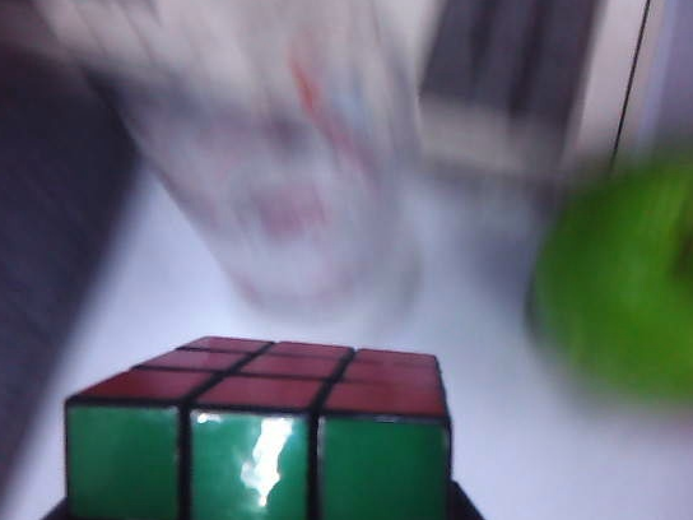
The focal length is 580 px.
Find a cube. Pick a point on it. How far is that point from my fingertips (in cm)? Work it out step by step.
Where the fingertips would meet: pixel (265, 495), depth ≈ 9.6 cm
Cube: pixel (251, 430), depth ≈ 8.2 cm
Forward = object depth − fingertip depth = 8.2 − 9.6 = -1.4 cm
Right of the fingertips ≈ -0.1 cm
Down from the fingertips ≈ -1.4 cm
Total distance = √(forward² + right² + down²) = √((-1.4)² + (-0.1)² + (-1.4)²) = 2.0 cm
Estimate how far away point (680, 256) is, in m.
0.174
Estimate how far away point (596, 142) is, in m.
0.216
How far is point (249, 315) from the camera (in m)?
0.240
